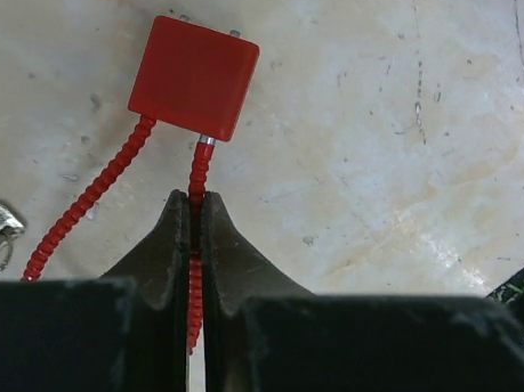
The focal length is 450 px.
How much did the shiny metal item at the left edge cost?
I can't tell its cost from a photo.

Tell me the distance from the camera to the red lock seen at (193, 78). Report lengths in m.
Approximately 0.129 meters.

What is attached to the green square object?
The square object is red, not green, and it has ridged red cords attached.

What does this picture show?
A dark gripper is over a red, squarish object with ridged red cords, lying on a pale, marked surface with a shiny metal item at the left edge.

